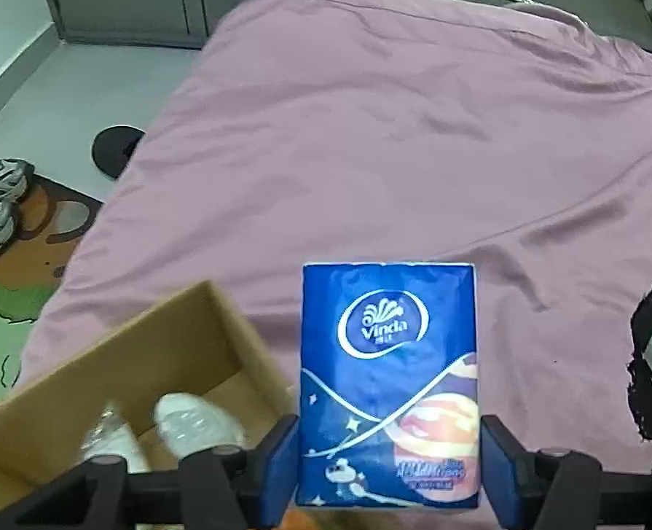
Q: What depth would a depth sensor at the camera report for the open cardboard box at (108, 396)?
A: 25.3cm
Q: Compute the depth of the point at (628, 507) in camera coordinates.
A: 8.1cm
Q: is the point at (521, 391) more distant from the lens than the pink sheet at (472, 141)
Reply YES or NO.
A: NO
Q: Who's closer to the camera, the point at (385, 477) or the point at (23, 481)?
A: the point at (385, 477)
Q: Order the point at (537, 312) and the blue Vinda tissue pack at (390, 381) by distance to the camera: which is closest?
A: the blue Vinda tissue pack at (390, 381)
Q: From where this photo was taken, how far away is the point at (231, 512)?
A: 7.7cm
